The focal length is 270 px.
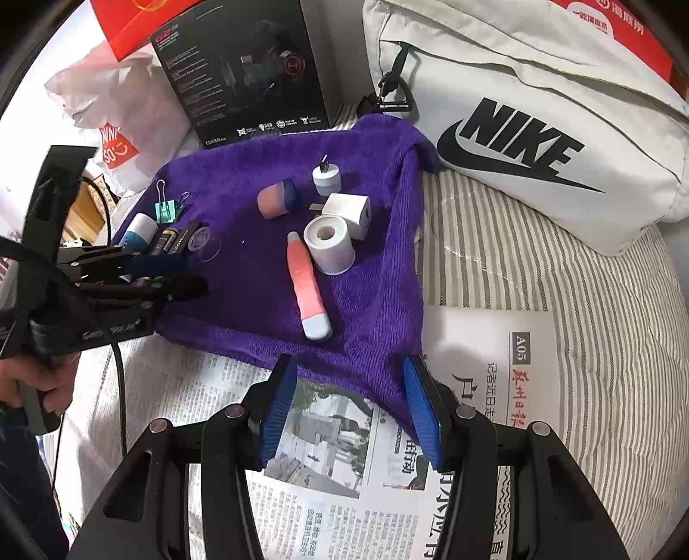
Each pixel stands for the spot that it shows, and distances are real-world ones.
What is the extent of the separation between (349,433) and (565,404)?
0.467ft

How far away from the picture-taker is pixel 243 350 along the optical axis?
13.5 centimetres

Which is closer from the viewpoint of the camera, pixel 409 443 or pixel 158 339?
pixel 409 443

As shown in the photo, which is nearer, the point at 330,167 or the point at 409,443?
the point at 409,443

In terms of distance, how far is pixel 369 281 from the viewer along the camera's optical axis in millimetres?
176

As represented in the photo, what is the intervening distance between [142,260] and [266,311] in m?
0.119

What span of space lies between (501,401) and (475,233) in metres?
0.127

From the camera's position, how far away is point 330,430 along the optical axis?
0.141 m

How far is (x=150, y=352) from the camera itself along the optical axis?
0.603ft

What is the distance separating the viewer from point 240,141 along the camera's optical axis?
319 millimetres

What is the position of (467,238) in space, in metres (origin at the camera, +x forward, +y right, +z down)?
(0.188, 0.090, -0.042)

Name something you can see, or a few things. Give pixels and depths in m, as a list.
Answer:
- newspaper (327,483): 0.125 m

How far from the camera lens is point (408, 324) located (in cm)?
12.8

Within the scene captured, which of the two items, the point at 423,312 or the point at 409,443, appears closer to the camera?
the point at 409,443

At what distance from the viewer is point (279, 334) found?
0.169 m

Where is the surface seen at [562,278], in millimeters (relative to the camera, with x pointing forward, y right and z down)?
(158, 167, -11)

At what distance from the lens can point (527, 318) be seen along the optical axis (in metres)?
0.143

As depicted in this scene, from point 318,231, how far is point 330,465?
14.6 centimetres
